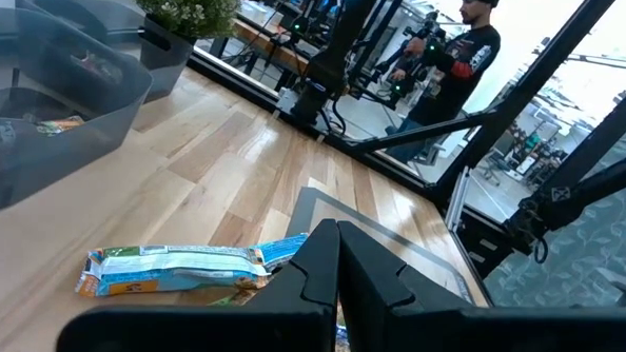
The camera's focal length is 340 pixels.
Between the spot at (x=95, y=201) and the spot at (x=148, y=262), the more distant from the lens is the spot at (x=95, y=201).
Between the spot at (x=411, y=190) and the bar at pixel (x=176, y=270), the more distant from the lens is the spot at (x=411, y=190).
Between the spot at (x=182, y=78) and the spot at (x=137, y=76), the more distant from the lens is the spot at (x=182, y=78).
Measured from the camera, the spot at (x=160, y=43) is 57 centimetres away.
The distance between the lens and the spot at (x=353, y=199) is 60 centimetres.
